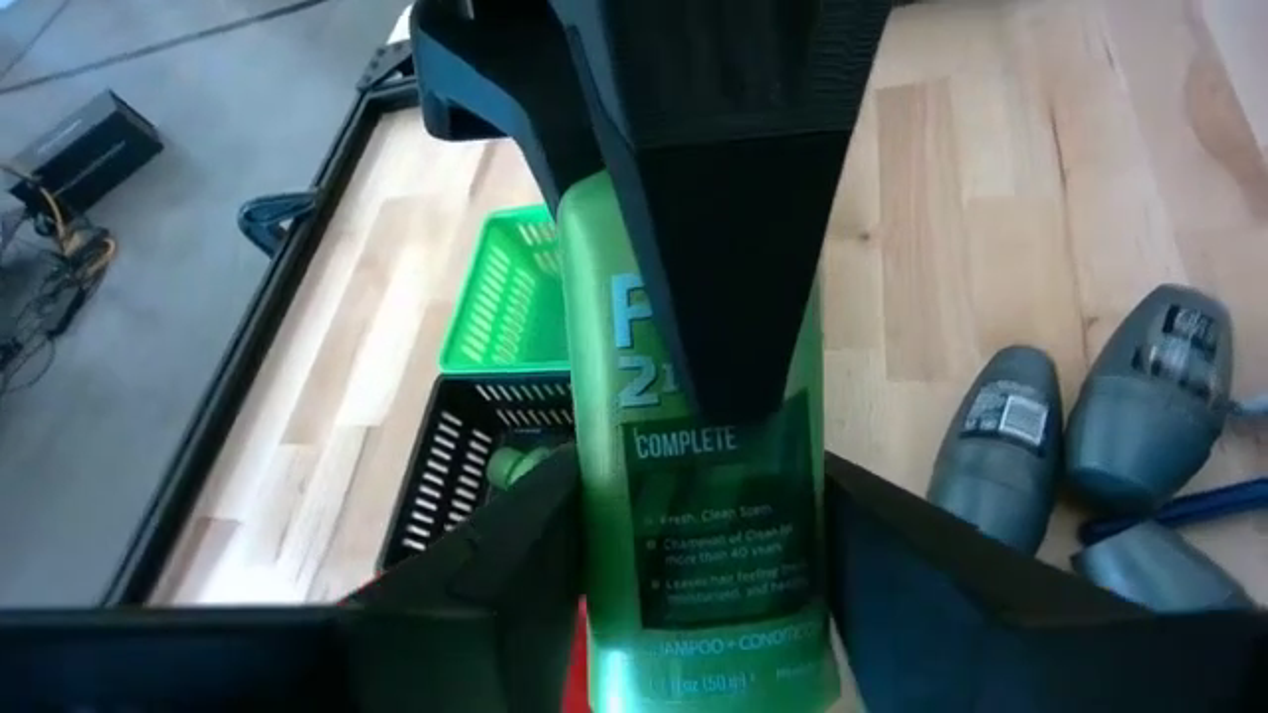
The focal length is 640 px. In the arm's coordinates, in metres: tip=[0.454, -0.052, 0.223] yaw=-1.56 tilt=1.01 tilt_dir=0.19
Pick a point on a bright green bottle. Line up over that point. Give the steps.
Bright green bottle: at (698, 456)
Spot straight below the gripper: (698, 474)
Gap right in the picture ≈ 0.005 m
Gap up in the picture ≈ -0.010 m, ignoring height (the point only appears above the landing spot because of the viewpoint)
Picture right, in the arm's axes = (cos(yaw), sin(yaw)) = (cos(-1.56), sin(-1.56)) = (0.011, -1.000)
Picture up, in the arm's axes = (-sin(yaw), cos(yaw)) = (1.000, 0.011)
Move = gap right × picture right + gap up × picture up = 0.005 × (0.011, -1.000) + (-0.010) × (1.000, 0.011) = (-0.010, -0.005) m
New position = tip + move = (0.454, -0.052) + (-0.010, -0.005) = (0.444, -0.057) m
Distance to move = √((-0.010)² + (-0.005)²) = 0.011 m
Already lined up (within 0.02 m)? 0.011 < 0.02, so yes
